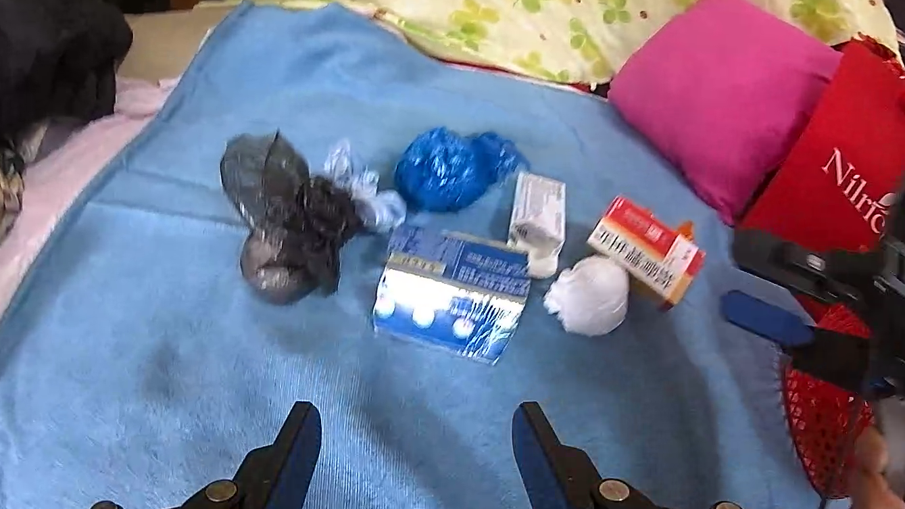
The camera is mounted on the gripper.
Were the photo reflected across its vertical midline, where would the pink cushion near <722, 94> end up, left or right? left
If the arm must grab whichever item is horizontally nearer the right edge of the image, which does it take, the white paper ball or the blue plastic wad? the white paper ball
